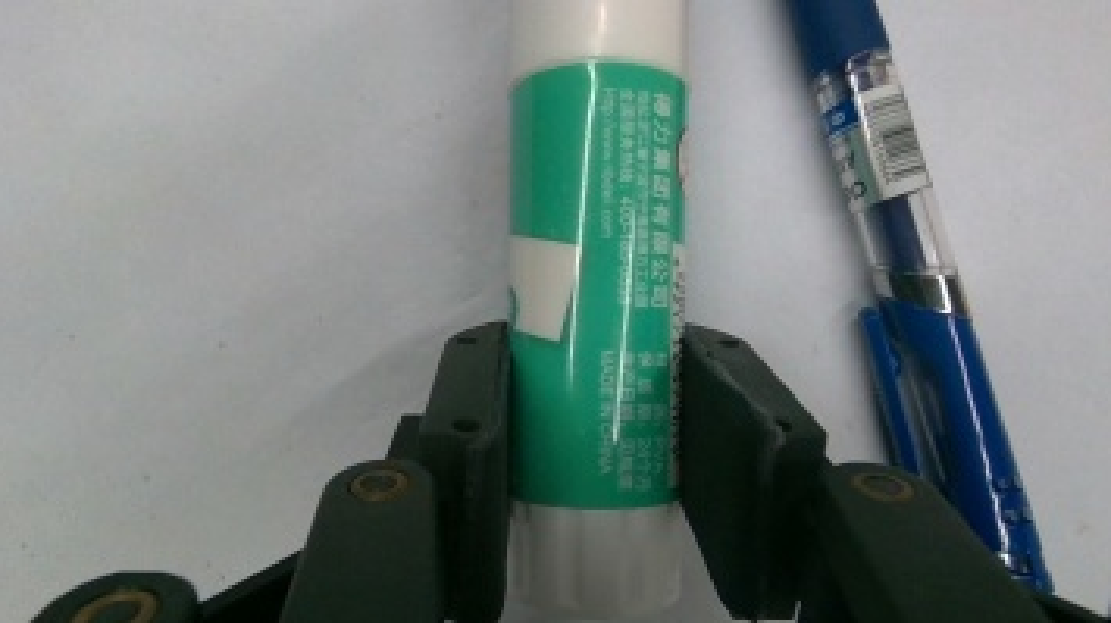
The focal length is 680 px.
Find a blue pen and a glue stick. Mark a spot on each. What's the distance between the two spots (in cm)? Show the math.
Blue pen: at (946, 436), depth: about 10.2 cm
Glue stick: at (596, 48), depth: about 8.0 cm
Offset across the image: about 7.3 cm
Depth offset = 10.2 - 8.0 = 2.2 cm
Total distance = sqrt(offset across the image^2 + depth offset^2) = sqrt(7.3^2 + 2.2^2) = 7.6 cm
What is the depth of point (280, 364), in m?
0.111
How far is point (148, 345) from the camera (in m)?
0.111
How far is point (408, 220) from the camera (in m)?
0.111
